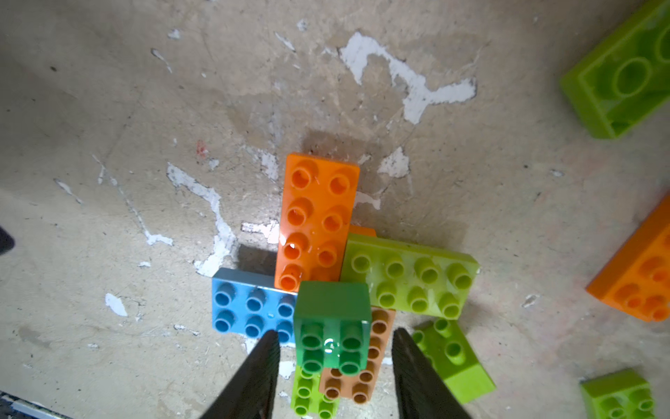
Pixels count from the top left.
Estimate the distance from the fingertips to the brown brick at (x=363, y=384).
Answer: 6.2 cm
How far should the end effector advance along its axis to be level with the orange brick at (x=318, y=221)?
Answer: 3.0 cm
How far does the hand need to go straight ahead to be even with the lime brick at (x=409, y=279)?
Answer: 2.5 cm
Up or down, and how much, to bring the fingers in line with the dark green brick at (x=331, y=326) in the wrist camera picture?
Answer: up: 0.5 cm
How far forward until the jaws are level with the blue brick at (x=250, y=304)?
Answer: 2.5 cm
Need the left-right offset of the orange brick at (x=318, y=221) wrt the fingertips.
Answer: left: 0.8 cm
on the wrist cam picture how far up or down is the orange brick at (x=318, y=221) from where the fingers aim
Answer: up: 3.6 cm
